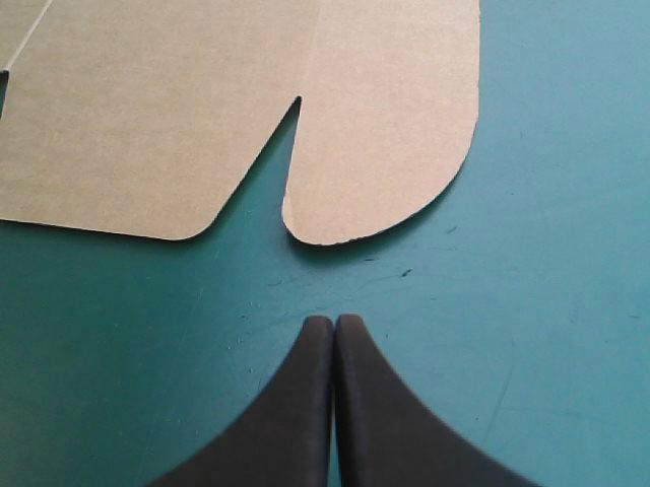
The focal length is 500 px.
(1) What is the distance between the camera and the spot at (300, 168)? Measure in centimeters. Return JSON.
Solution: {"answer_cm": 25.4}
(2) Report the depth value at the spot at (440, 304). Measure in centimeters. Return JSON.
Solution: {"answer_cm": 22.1}
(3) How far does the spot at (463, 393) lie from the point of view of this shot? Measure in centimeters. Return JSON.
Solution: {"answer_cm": 20.5}
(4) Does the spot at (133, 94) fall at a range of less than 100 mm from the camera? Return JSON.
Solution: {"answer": false}
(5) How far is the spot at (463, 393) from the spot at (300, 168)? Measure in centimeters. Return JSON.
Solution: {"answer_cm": 12.8}
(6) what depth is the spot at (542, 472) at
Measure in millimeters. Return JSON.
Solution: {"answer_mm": 191}
